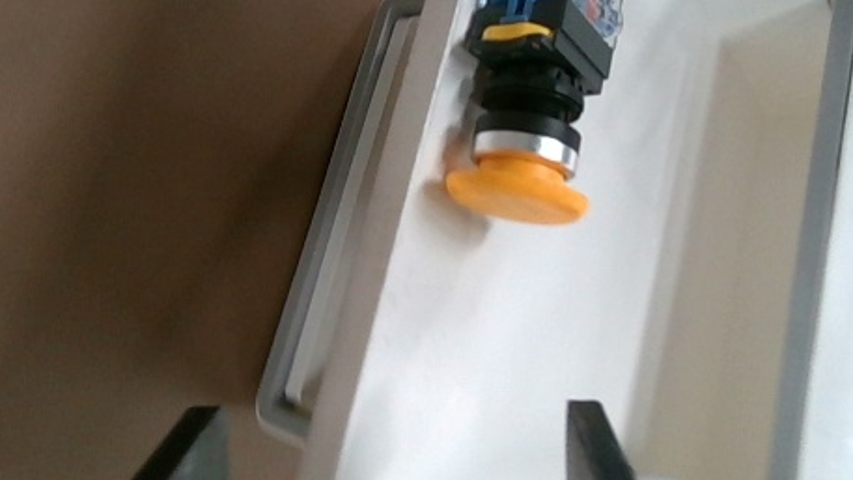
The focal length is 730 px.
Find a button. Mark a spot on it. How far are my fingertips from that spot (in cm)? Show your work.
Where the fingertips would meet: at (398, 431), depth ≈ 16.4 cm
Button: at (534, 86), depth ≈ 21.0 cm
Ahead = object depth − fingertip depth = 21.0 − 16.4 = 4.6 cm
Right of the fingertips ≈ 3.7 cm
Down from the fingertips ≈ -8.3 cm
Total distance = √(ahead² + right² + down²) = √(4.6² + 3.7² + (-8.3)²) = 10.2 cm
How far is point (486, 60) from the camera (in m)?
0.218
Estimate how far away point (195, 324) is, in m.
0.392
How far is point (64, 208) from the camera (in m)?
0.329
